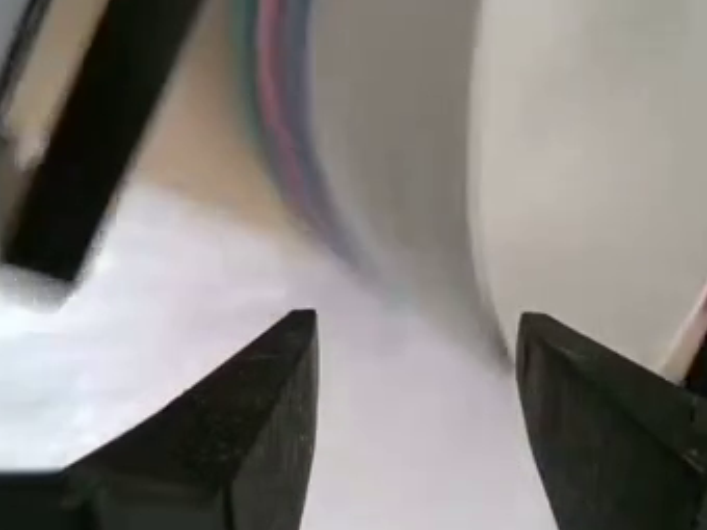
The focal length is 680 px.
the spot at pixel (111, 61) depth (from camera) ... 8.4 centimetres
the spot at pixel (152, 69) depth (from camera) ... 8.7 centimetres
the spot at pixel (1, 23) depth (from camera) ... 22.7 centimetres
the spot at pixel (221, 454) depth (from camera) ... 6.3 centimetres
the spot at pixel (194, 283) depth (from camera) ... 29.4 centimetres
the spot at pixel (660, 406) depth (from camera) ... 7.3 centimetres
